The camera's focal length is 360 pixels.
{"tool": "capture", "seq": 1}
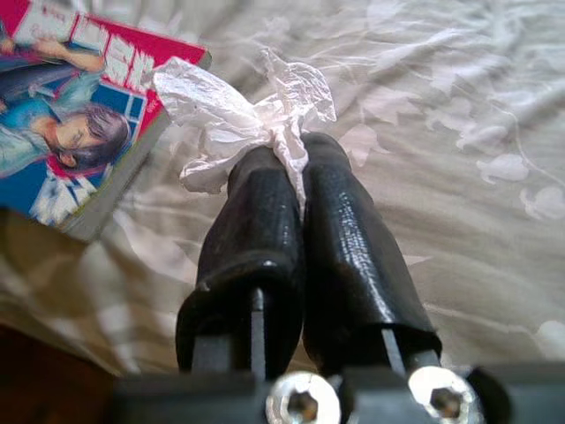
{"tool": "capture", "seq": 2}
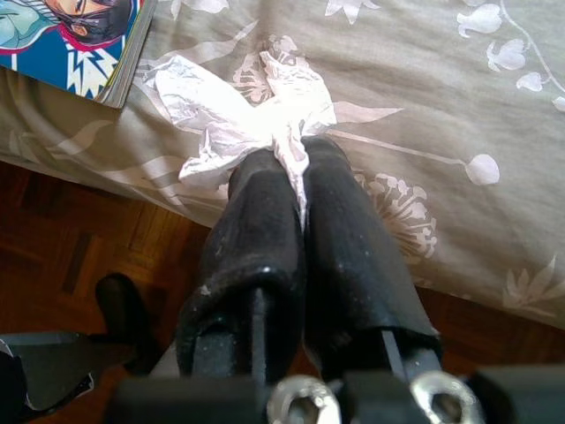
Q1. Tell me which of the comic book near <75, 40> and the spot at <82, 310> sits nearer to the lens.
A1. the comic book near <75, 40>

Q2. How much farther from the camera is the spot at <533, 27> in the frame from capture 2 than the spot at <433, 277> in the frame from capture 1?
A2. 57 mm

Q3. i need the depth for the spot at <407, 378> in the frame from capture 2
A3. 63 mm

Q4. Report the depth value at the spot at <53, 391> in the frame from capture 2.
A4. 399 mm

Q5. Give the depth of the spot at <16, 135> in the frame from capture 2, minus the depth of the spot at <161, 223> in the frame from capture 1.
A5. 66 mm

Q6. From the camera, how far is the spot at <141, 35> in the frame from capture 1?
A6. 254 mm

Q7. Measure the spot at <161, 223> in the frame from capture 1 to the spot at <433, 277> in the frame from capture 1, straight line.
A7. 149 mm

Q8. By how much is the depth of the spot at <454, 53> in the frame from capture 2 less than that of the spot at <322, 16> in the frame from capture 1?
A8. 42 mm

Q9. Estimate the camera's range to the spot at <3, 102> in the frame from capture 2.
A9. 248 mm

